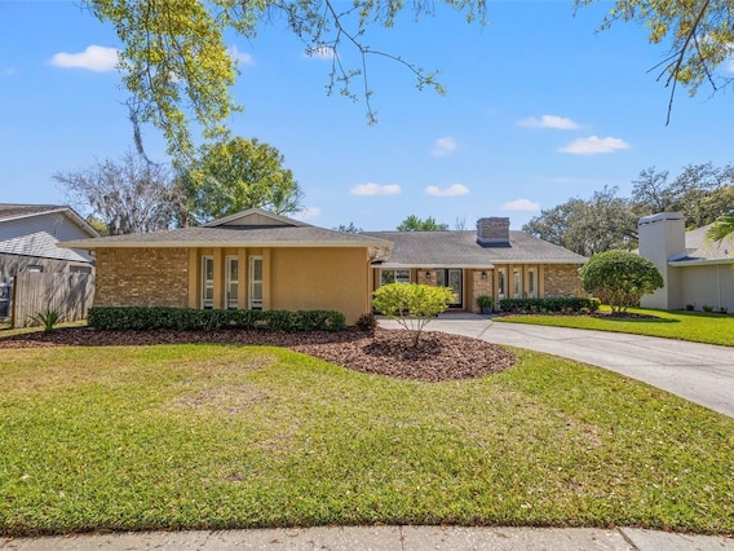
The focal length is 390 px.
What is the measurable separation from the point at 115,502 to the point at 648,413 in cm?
586

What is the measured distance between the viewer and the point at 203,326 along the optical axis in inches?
461

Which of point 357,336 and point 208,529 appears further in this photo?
point 357,336

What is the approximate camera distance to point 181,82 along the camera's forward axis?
17.6ft

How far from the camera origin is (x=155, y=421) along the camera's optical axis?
4.65 metres

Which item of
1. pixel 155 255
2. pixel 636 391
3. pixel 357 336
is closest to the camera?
pixel 636 391

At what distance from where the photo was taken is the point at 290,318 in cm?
1157

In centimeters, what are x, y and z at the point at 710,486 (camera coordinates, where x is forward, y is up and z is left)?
(327, -176, -286)

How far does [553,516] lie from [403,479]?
3.78 feet

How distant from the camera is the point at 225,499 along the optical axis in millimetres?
3031

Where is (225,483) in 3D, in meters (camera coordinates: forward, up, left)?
(3.27, -1.72, 1.17)

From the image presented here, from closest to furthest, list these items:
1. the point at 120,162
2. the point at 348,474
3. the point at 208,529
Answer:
1. the point at 208,529
2. the point at 348,474
3. the point at 120,162

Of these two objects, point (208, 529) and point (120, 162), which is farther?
point (120, 162)

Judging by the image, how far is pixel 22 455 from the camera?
3.72 meters

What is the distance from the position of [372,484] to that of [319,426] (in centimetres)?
141

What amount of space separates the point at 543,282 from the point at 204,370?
1772cm

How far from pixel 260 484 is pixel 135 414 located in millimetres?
2560

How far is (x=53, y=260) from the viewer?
18715 millimetres

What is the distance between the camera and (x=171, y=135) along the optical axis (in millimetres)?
5703

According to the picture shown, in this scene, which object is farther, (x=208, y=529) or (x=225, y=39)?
(x=225, y=39)

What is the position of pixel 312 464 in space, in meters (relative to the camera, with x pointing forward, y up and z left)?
(3.58, -1.72, 0.50)

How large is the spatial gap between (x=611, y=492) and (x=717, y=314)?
812 inches

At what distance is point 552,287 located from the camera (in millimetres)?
20150
